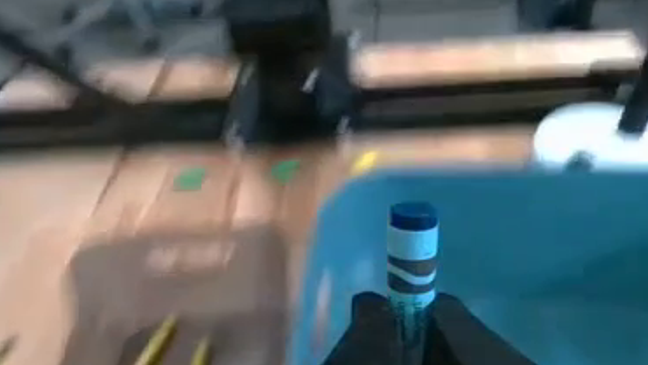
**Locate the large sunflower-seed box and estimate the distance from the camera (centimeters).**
no large sunflower-seed box in view

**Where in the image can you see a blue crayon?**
(x=410, y=243)

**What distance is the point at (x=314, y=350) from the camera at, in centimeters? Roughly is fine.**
29 centimetres

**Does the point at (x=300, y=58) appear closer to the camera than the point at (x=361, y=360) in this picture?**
no

